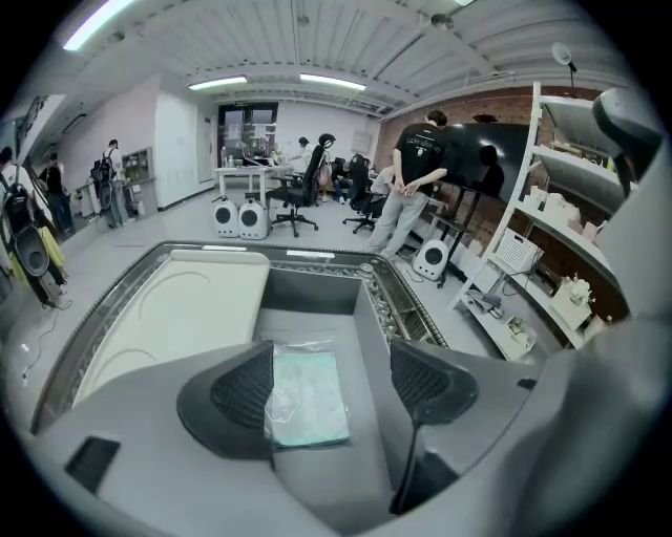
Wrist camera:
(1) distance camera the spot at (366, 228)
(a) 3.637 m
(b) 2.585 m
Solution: b
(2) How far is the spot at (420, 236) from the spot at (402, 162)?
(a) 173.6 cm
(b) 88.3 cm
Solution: a
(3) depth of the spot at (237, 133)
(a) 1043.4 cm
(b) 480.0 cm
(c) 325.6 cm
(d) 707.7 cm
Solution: c
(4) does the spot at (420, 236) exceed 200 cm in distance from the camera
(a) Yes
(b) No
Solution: a
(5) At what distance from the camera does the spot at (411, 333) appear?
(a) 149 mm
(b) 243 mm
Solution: b
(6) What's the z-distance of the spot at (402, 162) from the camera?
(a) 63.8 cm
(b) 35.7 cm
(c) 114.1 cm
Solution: c
